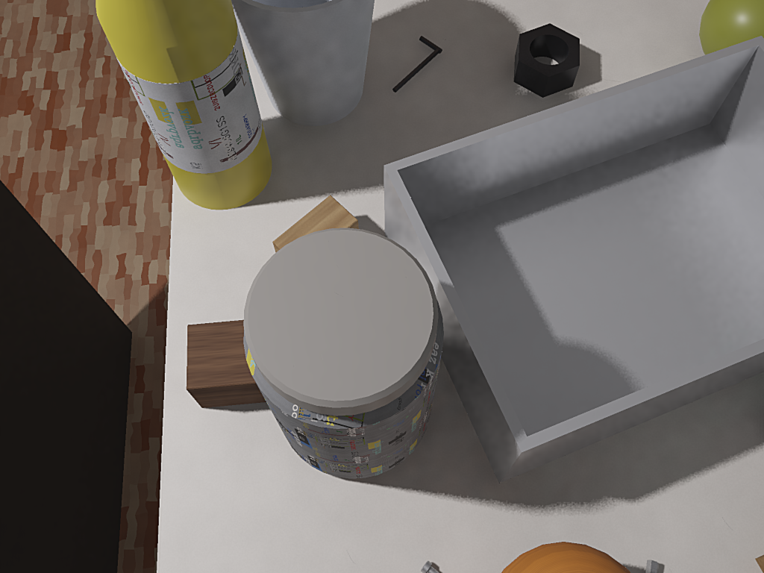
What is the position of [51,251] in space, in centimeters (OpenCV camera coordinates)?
(-36.7, -3.8, 82.8)

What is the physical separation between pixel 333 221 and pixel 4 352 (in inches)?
17.57

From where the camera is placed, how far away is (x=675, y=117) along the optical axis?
44.6 cm

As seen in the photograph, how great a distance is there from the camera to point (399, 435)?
325 millimetres

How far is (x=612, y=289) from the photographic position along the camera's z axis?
1.394 feet

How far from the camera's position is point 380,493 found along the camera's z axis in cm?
38.2

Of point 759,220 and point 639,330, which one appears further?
point 759,220

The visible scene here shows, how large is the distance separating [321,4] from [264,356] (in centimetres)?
19.4

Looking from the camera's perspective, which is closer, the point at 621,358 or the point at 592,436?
the point at 592,436

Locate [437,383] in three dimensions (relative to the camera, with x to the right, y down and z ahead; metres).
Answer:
(0.030, 0.053, 0.406)

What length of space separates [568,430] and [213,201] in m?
0.246

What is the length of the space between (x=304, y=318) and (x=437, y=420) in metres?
0.141

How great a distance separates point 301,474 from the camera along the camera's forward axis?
0.386 meters

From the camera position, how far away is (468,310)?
1.379ft

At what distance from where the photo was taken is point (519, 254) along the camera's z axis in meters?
0.435

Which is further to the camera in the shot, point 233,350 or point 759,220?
point 759,220

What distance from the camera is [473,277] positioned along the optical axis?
0.429 m
